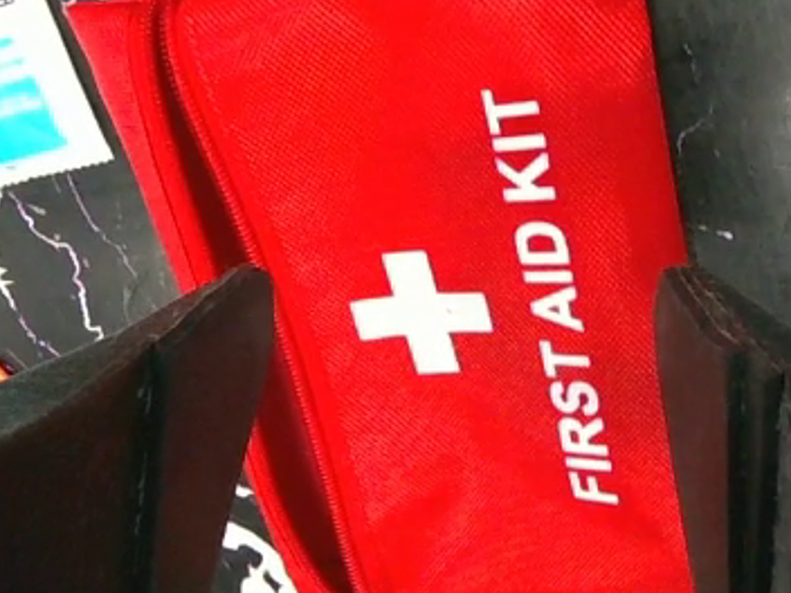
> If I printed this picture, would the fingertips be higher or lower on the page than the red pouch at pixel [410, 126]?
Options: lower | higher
lower
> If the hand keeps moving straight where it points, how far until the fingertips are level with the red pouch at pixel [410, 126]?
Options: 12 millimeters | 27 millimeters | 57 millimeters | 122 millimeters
57 millimeters
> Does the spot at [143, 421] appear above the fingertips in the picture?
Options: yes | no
no
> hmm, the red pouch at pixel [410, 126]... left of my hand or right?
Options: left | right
left
